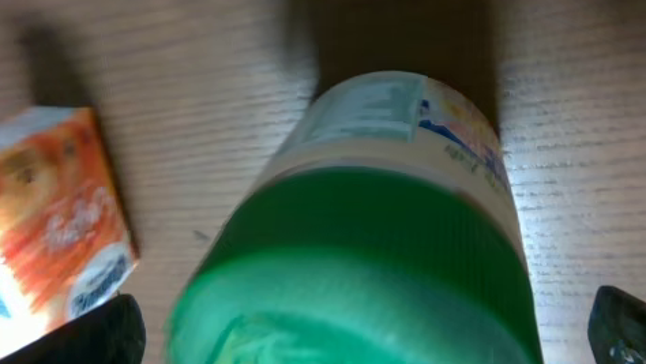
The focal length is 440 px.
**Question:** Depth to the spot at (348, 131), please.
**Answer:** The depth is 93 mm.

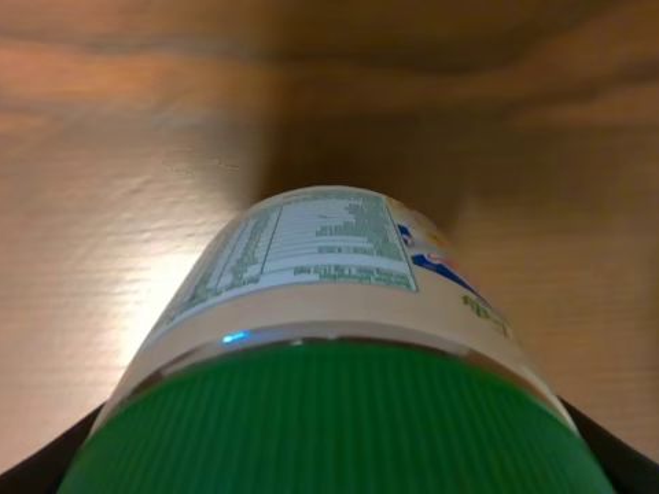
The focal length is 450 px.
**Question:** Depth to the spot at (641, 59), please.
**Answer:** The depth is 132 mm.

